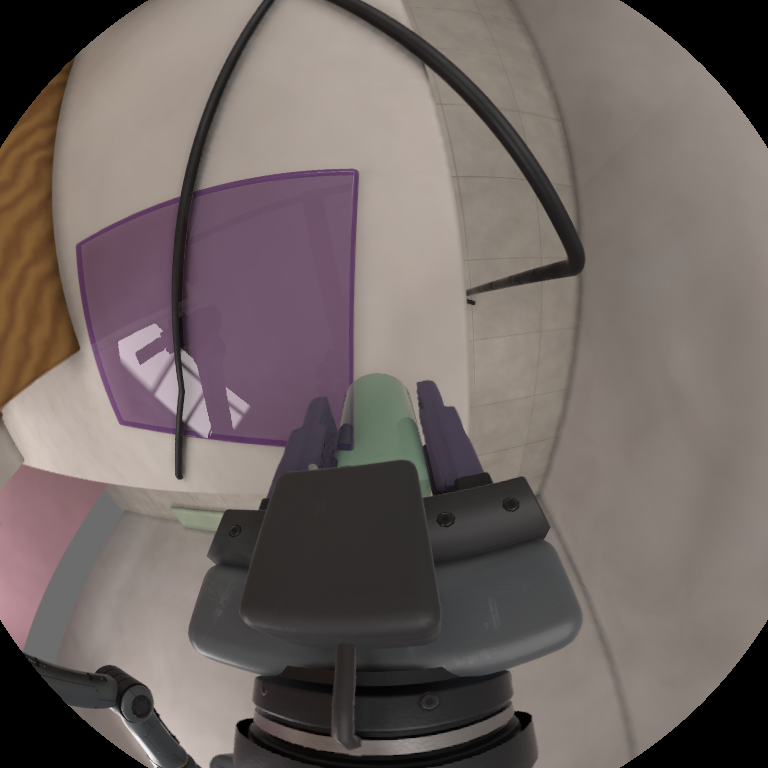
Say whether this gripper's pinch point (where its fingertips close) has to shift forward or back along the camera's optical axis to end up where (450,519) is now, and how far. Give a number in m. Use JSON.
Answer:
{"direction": "back", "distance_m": 0.096}

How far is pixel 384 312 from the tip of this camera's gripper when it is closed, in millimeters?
70

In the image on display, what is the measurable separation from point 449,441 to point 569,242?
6.84 inches

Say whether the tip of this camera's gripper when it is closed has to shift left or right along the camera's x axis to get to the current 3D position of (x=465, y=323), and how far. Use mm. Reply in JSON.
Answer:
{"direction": "right", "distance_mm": 65}

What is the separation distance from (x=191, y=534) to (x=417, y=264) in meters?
2.352

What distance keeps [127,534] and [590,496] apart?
341.6 centimetres

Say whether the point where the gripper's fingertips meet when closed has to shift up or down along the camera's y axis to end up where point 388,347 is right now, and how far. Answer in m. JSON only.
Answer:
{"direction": "up", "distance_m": 0.041}

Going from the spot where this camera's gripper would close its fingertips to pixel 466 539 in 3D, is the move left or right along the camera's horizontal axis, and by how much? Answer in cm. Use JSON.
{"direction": "right", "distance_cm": 2.5}

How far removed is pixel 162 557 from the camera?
1.265 meters

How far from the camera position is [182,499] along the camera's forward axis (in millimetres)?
1442

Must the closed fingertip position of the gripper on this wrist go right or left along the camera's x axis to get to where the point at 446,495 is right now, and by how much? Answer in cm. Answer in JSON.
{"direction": "right", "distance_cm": 2.2}

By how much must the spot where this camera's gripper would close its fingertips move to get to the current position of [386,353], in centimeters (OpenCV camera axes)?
(0.7, -3.7, 4.1)

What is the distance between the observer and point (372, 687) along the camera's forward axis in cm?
2.5

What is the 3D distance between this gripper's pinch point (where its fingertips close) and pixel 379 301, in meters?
0.075

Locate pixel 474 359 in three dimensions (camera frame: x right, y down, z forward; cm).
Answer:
(35.1, -9.5, 101.1)

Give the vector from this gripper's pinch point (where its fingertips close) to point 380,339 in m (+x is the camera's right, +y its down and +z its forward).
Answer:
(0.003, -0.047, 0.035)

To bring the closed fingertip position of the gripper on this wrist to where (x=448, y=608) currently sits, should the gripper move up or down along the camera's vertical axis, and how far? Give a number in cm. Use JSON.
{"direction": "down", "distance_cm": 3.0}

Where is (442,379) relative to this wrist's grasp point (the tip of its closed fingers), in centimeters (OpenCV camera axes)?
(5.1, -1.8, 5.2)

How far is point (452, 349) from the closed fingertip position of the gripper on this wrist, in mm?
80

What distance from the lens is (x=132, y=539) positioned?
1356 mm
